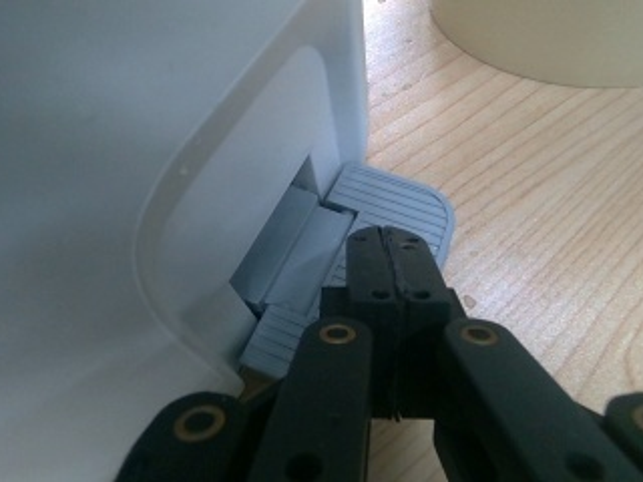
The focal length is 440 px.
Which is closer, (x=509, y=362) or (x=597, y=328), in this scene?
(x=509, y=362)

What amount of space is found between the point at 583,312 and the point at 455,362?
0.07 meters

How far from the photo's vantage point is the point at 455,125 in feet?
0.51

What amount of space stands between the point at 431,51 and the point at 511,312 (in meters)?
0.12

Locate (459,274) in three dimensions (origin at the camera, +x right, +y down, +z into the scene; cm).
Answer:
(4.0, 1.0, 12.6)

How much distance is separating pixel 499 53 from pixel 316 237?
0.11m

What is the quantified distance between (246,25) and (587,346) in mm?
109

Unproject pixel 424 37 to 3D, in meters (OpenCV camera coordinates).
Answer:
(0.044, -0.087, 0.184)

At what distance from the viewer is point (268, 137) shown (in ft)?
0.29

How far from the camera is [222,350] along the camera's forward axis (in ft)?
0.29

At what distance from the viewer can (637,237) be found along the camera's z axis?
12.1 cm

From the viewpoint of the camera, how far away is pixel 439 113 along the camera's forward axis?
159mm

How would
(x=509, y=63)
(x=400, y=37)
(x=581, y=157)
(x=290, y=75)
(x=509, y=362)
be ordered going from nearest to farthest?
1. (x=509, y=362)
2. (x=290, y=75)
3. (x=581, y=157)
4. (x=509, y=63)
5. (x=400, y=37)

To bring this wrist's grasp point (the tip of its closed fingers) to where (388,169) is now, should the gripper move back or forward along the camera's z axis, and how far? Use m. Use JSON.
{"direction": "forward", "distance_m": 0.036}

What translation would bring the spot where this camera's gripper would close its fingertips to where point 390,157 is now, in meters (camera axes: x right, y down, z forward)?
(0.010, -0.037, 0.039)

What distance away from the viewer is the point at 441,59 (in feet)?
0.57

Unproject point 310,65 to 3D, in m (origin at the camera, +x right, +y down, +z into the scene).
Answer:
(-0.002, -0.037, 0.091)

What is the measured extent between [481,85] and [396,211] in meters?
0.08

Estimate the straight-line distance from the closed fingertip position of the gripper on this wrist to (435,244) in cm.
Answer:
2.0

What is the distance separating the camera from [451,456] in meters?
0.07

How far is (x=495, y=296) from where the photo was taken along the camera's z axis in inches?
4.74

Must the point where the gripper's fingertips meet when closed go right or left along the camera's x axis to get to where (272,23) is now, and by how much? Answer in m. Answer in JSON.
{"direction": "left", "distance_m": 0.022}

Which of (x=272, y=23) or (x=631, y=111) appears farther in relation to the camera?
(x=631, y=111)

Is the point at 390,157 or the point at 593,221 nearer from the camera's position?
the point at 593,221

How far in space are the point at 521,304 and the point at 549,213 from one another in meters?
0.03

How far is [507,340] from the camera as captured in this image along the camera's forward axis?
0.07 metres

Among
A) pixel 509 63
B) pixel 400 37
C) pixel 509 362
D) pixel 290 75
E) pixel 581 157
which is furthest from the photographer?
pixel 400 37
